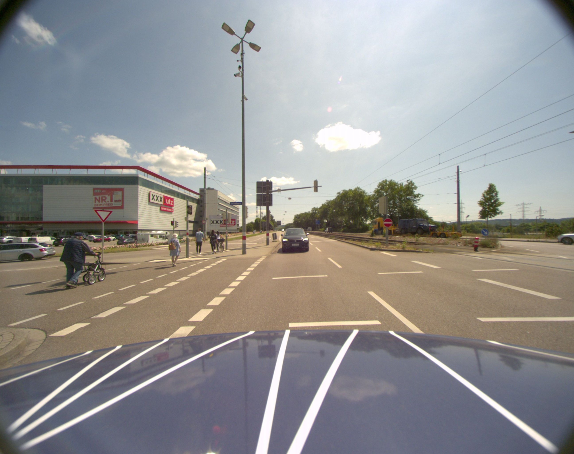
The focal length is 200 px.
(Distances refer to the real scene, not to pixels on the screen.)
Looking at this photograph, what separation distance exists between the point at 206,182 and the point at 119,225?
68.5 meters

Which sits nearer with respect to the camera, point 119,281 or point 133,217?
point 119,281

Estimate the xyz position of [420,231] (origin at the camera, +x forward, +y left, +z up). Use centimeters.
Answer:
(3397, -2231, -47)

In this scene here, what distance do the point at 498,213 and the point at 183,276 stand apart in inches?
1662

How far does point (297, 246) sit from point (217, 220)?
49.1m

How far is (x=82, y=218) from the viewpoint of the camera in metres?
77.3

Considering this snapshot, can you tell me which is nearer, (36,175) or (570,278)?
(570,278)

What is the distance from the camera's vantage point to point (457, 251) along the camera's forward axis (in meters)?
12.8

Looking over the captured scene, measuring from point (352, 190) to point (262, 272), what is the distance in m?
76.4

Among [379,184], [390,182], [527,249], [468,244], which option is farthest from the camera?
[379,184]

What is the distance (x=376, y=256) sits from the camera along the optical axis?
36.7 ft

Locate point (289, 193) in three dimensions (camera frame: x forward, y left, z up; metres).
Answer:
(19.97, -0.11, 3.57)

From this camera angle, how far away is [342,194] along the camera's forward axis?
78574mm

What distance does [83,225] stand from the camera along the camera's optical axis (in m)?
77.3

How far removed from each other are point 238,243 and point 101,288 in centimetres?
1999

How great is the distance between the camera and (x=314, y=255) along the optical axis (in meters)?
12.3

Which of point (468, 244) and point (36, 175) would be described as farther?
point (36, 175)

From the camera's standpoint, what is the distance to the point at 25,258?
49.4 ft

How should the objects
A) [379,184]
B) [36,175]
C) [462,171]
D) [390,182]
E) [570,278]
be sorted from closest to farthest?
1. [570,278]
2. [462,171]
3. [390,182]
4. [379,184]
5. [36,175]

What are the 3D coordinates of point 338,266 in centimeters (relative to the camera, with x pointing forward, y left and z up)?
(871, -216, -161)

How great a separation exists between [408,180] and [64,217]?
119151mm

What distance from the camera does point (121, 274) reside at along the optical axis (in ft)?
28.4

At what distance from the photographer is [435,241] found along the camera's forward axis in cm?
2137
